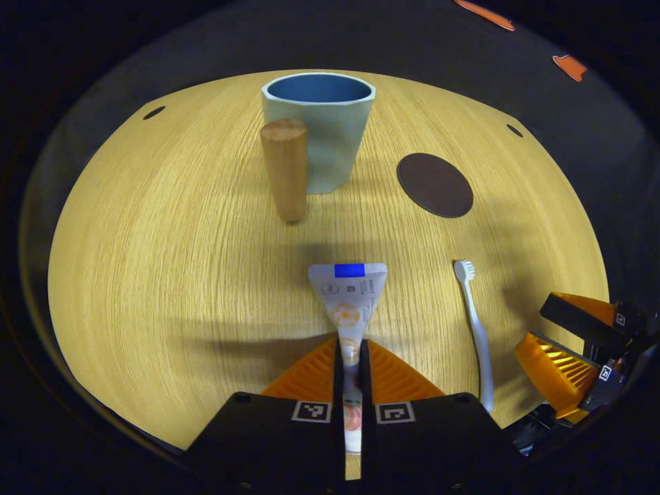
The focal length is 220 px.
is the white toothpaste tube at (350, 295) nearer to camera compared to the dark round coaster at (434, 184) yes
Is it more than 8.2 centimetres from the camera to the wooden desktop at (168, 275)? yes
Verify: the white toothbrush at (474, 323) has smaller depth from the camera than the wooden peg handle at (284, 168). no
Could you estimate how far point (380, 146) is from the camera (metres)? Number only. 0.241
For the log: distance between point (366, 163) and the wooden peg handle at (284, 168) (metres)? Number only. 0.133
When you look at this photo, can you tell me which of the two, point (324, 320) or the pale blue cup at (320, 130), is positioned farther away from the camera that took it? point (324, 320)
